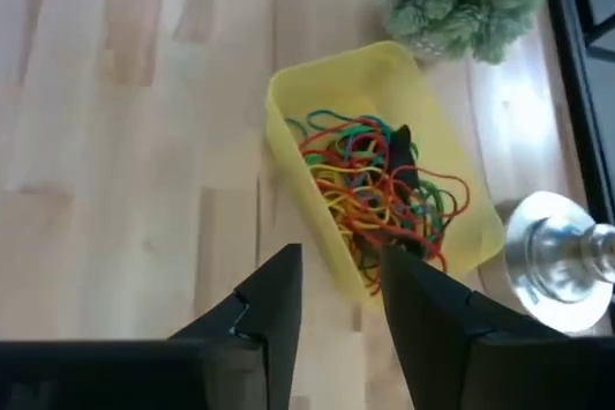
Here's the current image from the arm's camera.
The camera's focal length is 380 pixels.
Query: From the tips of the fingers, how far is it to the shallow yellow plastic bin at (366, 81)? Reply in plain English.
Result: approx 26.1 cm
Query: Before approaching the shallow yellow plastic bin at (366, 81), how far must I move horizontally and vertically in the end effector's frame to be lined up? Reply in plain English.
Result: Move the gripper 3.6 cm to the right and 3.7 cm up.
